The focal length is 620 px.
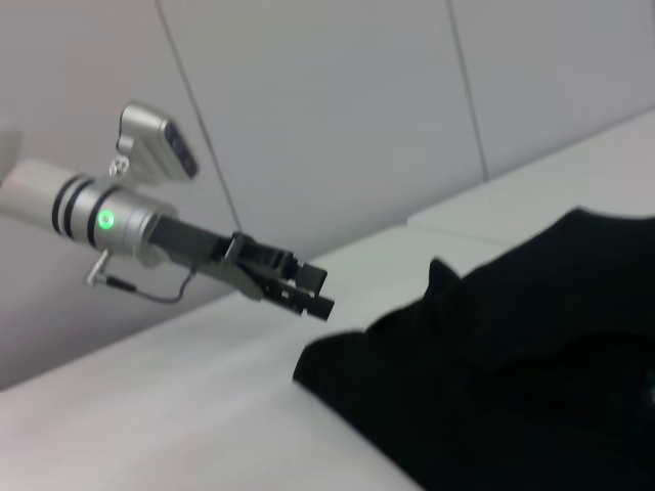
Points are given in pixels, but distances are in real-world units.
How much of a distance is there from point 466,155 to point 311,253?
0.290 m

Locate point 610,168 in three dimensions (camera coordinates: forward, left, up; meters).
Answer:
(0.853, -0.377, 0.107)

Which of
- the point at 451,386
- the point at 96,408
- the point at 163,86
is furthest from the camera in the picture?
the point at 163,86

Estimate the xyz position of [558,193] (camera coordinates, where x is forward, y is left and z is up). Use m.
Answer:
(0.813, -0.292, 0.068)

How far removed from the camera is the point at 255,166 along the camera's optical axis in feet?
2.771

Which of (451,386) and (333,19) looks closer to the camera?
(451,386)

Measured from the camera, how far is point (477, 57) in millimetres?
940

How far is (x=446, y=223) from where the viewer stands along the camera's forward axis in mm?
827

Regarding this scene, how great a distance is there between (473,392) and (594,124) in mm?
776

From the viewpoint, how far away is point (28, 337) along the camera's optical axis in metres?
0.776

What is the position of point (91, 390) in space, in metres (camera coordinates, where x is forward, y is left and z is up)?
(0.641, 0.248, -0.148)

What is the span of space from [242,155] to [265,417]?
435mm

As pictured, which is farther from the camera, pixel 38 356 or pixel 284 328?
pixel 38 356

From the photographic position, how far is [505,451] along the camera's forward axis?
14.26 inches

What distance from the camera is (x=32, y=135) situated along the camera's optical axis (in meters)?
0.741

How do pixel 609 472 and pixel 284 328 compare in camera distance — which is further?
pixel 284 328

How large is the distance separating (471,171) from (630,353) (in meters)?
0.592

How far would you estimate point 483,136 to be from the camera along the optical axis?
972 mm

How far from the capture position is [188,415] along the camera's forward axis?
531 millimetres

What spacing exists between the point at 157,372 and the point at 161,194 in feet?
0.871

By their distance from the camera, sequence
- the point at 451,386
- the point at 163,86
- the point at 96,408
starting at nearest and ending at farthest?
the point at 451,386 → the point at 96,408 → the point at 163,86

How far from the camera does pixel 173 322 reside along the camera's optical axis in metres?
0.764

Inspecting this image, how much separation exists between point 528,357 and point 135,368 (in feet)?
1.359
